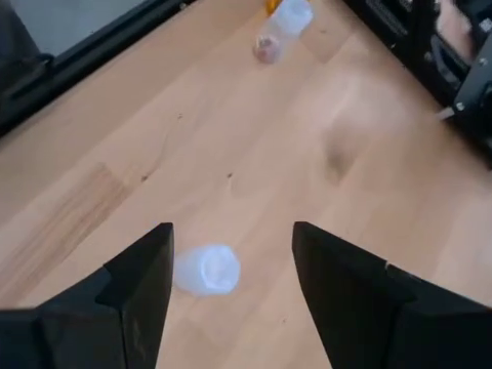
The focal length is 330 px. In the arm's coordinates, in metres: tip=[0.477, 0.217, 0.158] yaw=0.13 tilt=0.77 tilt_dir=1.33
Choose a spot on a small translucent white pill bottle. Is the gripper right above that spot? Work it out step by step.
Small translucent white pill bottle: pixel (208, 269)
Going straight down, the gripper lands at: (151, 274)
Error right in the picture ≈ 0.026 m
Error up in the picture ≈ 0.001 m
Picture right, in the arm's axes = (cos(yaw), sin(yaw)) = (cos(0.13), sin(0.13)) = (0.992, 0.130)
Picture up, in the arm's axes = (-sin(yaw), cos(yaw)) = (-0.130, 0.992)
Move = error right × picture right + error up × picture up = 0.026 × (0.992, 0.130) + 0.001 × (-0.130, 0.992) = (0.026, 0.004) m
New position = tip + move = (0.477, 0.217) + (0.026, 0.004) = (0.503, 0.221) m
Distance to move = √(0.026² + 0.004²) = 0.026 m
Lined up (within 0.02 m)? 0.026 ≥ 0.02, so no
